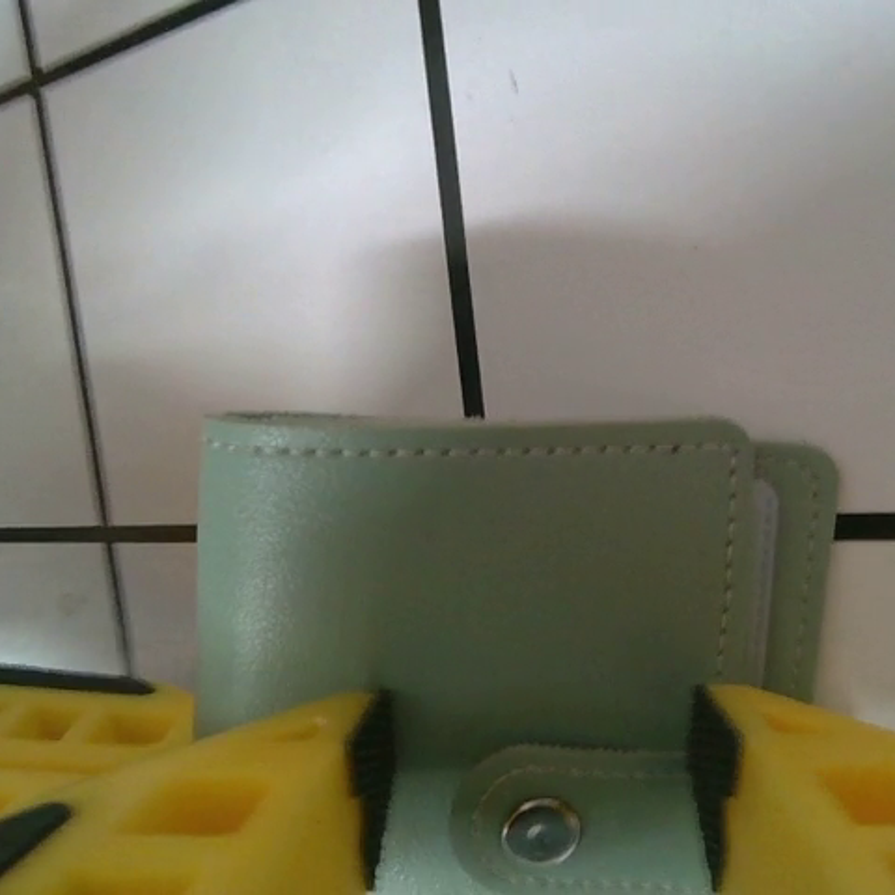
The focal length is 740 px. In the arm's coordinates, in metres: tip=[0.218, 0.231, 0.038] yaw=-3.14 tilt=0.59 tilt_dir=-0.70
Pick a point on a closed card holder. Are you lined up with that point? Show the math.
Closed card holder: pixel (470, 560)
Going straight down, the gripper lands at: (541, 727)
Error right in the picture ≈ -0.005 m
Error up in the picture ≈ 0.022 m
Picture right, in the arm's axes = (cos(yaw), sin(yaw)) = (cos(-3.14), sin(-3.14)) = (-1.000, -0.002)
Picture up, in the arm's axes = (-sin(yaw), cos(yaw)) = (0.002, -1.000)
Move = error right × picture right + error up × picture up = -0.005 × (-1.000, -0.002) + 0.022 × (0.002, -1.000) = (0.005, -0.022) m
New position = tip + move = (0.218, 0.231) + (0.005, -0.022) = (0.223, 0.209) m
Length of the move = √(0.005² + (-0.022)²) = 0.023 m
Lined up (within 0.02 m)? 0.023 ≥ 0.02, so no
